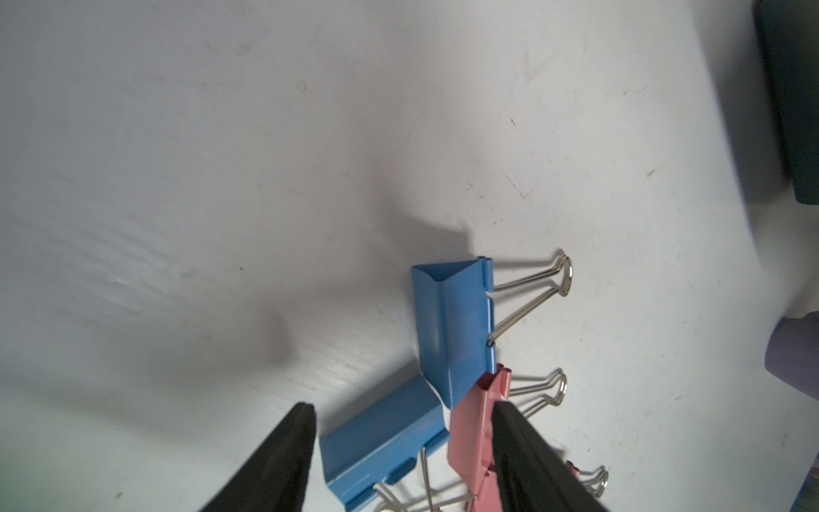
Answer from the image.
Tell me how the hand must move, in its own frame, to be at the blue binder clip at (371, 450). Reply in plain English. Using the gripper's own axes, the move from the fingertips to the blue binder clip at (371, 450) is 1.3 cm to the left, 3.0 cm down and 0.6 cm forward.
